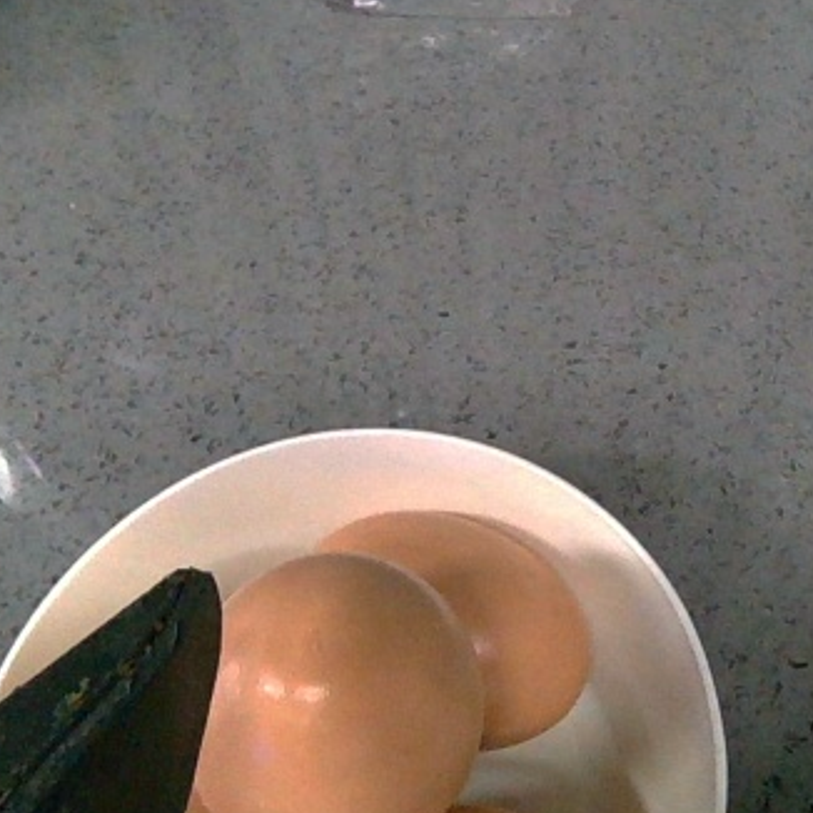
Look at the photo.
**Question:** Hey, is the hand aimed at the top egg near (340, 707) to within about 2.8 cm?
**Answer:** no

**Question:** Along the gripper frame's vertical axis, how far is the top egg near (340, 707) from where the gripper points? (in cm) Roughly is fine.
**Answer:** down: 3

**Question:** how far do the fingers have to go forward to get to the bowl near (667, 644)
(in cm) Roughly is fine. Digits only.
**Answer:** 5

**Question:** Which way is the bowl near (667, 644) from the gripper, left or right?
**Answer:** right

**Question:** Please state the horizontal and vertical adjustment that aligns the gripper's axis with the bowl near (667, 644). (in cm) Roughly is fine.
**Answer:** right: 2 and down: 5

